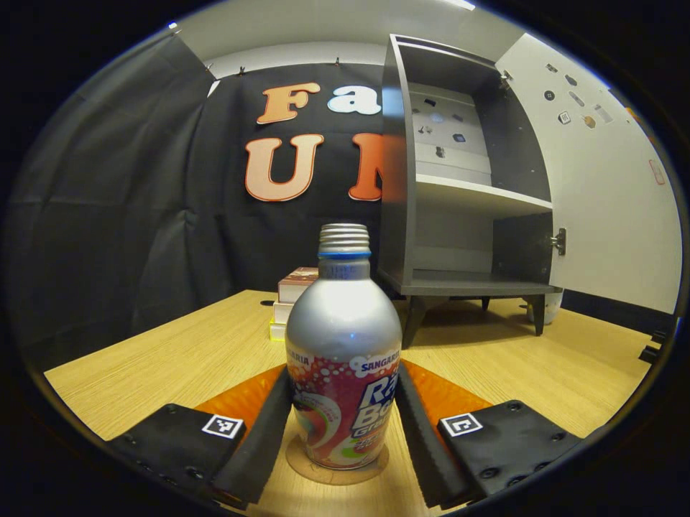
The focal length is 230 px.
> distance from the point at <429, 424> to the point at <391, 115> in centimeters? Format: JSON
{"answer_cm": 69.4}
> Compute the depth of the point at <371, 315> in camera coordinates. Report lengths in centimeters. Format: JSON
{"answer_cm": 9.7}
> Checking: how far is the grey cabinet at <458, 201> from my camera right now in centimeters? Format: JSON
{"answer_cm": 46.0}
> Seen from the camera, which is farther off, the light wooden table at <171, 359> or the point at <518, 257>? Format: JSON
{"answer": "point at <518, 257>"}
